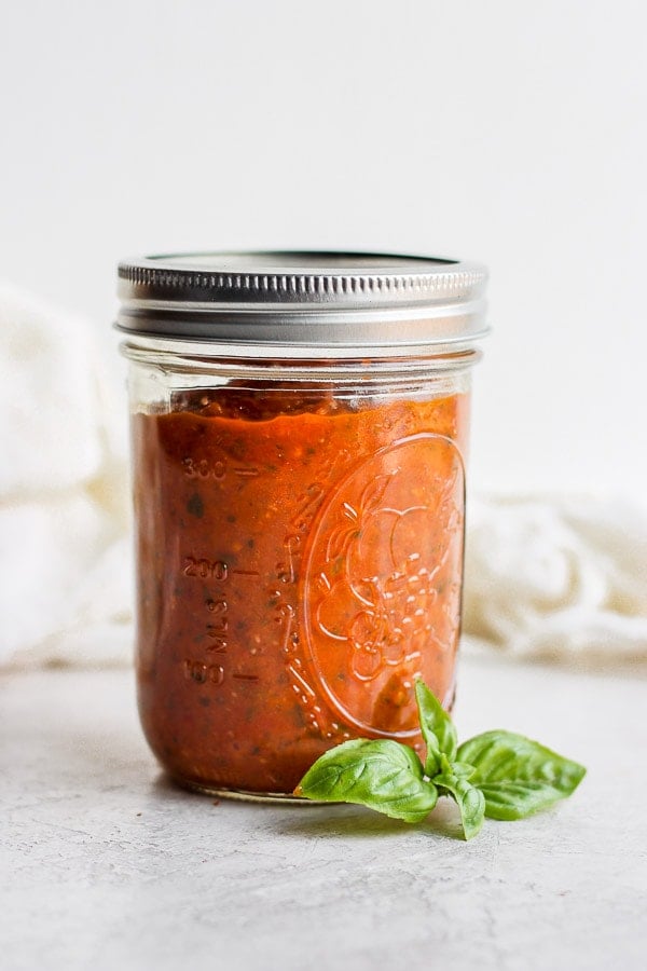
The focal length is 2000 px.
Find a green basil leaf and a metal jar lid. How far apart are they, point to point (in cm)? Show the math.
Green basil leaf: at (372, 779), depth ~ 47.3 cm
Metal jar lid: at (304, 300), depth ~ 46.7 cm
Offset across the image ~ 11.4 cm
Depth offset = 47.3 - 46.7 = 0.6 cm
Distance = sqrt(offset across the image**2 + depth offset**2) = sqrt(11.4**2 + 0.6**2) = 11.4 cm
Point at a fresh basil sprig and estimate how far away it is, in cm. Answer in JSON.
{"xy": [443, 771], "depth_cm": 48.8}
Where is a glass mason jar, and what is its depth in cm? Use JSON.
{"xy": [294, 503], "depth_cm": 47.7}
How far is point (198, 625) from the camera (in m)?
0.49
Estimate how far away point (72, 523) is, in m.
0.62
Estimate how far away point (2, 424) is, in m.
0.60
